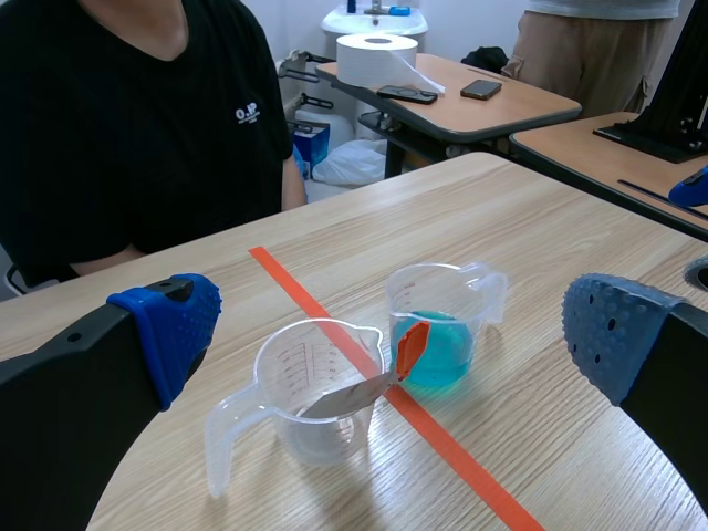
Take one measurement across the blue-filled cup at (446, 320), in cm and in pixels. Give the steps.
Physical size ≈ 11.1 cm
Opposite edges: (446, 264), (446, 384)
Size in the image = 384 − 264 = 120 px
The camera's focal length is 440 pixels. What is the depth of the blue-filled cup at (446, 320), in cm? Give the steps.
Depth = focal length × physical size ÷ size in the image = 440 × 11.1 ÷ 120 = 40.7 cm
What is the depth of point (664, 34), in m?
1.237
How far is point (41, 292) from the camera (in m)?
0.499
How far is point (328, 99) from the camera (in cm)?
242.0
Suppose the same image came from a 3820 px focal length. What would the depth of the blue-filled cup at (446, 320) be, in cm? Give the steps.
Depth = focal length × physical size ÷ size in the image = 3820 × 11.1 ÷ 120 = 353.4 cm
